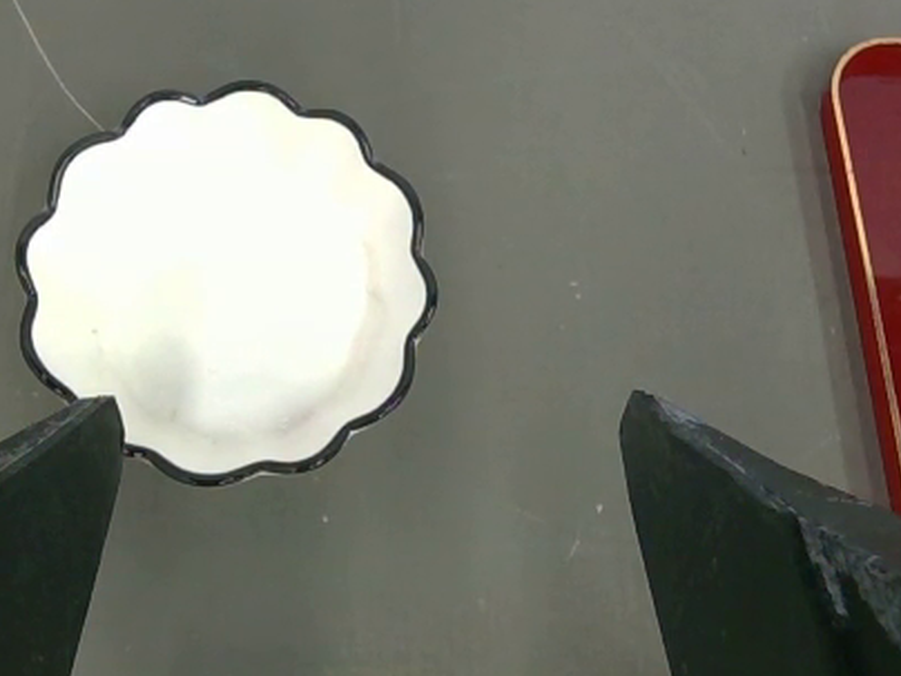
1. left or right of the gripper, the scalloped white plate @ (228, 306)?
left
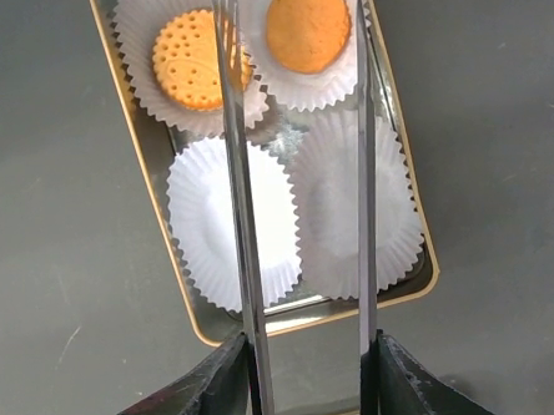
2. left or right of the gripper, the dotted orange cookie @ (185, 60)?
left
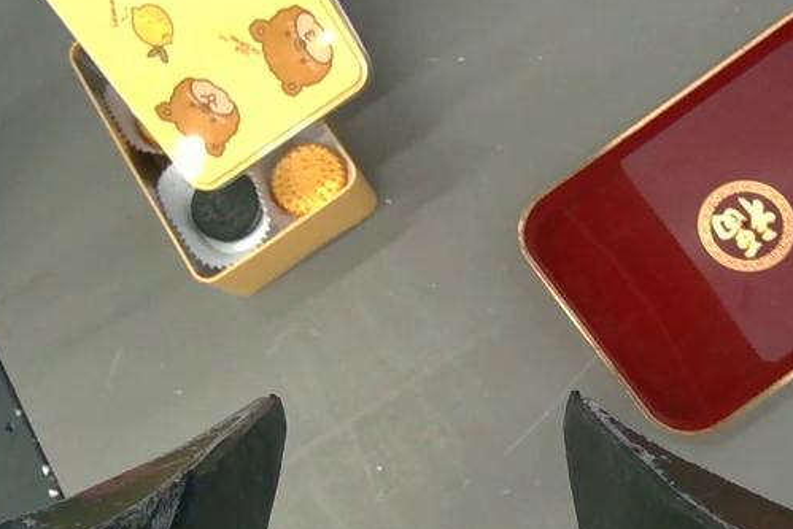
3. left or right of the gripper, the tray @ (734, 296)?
right
